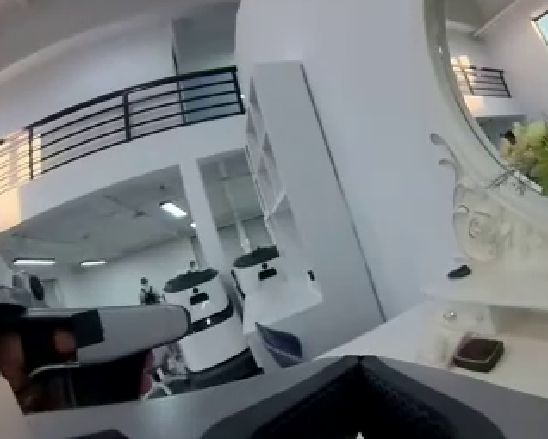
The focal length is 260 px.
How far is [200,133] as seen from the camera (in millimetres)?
3190

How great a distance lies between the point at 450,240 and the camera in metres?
0.556

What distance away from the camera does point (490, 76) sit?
1.082 ft

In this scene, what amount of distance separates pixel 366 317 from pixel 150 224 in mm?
4175

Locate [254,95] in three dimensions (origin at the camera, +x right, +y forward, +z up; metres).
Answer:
(-0.121, 1.278, 0.609)

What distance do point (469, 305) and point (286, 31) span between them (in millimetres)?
1558

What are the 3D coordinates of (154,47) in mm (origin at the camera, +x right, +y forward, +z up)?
(-1902, 3591, 2459)

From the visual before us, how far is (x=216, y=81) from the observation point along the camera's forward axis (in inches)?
133.61

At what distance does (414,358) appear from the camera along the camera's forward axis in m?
0.387

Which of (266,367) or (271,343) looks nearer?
(271,343)

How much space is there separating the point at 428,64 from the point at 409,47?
0.433 ft

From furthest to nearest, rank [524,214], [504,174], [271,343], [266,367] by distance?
[266,367], [271,343], [504,174], [524,214]

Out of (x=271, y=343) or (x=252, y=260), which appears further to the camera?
(x=252, y=260)

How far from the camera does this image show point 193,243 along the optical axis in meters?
4.871

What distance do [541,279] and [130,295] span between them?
5.381m

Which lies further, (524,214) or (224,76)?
(224,76)

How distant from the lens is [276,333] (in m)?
0.946

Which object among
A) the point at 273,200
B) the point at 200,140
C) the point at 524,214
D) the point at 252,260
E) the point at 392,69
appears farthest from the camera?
the point at 200,140

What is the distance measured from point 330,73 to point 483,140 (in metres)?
0.753

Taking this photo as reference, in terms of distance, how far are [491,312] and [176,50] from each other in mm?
4579

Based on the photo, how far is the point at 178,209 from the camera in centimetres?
432.9

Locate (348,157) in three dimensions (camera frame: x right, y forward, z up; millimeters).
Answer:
(289, 1006, 253)

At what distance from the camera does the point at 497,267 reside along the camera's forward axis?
38.4cm
